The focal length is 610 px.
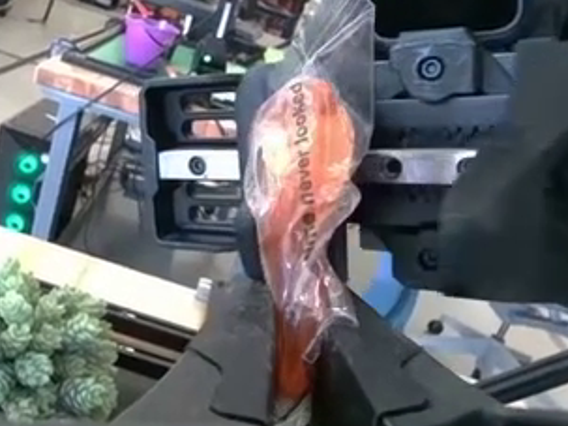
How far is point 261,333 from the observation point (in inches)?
3.15

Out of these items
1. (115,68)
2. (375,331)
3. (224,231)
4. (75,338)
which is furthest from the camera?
(115,68)

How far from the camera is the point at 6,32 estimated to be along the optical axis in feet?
15.451

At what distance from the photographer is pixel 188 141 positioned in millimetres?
197

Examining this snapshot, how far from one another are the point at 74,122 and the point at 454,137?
1609mm

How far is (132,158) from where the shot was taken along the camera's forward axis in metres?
2.683

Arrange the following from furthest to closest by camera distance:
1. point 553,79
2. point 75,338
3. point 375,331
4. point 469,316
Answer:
1. point 469,316
2. point 75,338
3. point 553,79
4. point 375,331

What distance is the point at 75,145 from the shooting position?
179.2 centimetres

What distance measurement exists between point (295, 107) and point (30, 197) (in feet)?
6.869

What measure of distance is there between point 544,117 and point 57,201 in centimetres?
178.7

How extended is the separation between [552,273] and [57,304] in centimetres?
34.5

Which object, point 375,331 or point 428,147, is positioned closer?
point 375,331

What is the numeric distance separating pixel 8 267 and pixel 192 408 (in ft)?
1.316

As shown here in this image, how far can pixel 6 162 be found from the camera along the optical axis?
6.632ft

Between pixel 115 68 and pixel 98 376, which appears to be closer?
pixel 98 376

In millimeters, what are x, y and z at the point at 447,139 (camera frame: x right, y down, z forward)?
(43, -20, 167)

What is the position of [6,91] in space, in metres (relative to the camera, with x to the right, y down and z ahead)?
(-1.799, -0.789, 3.769)

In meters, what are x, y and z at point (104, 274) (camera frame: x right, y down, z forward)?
(-0.210, 0.072, 0.691)

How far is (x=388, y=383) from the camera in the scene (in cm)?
6.8

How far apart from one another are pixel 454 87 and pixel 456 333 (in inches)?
98.70

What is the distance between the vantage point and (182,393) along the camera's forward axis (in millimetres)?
64

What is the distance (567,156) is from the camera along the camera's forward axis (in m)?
0.141

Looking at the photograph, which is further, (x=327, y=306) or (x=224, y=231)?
(x=224, y=231)
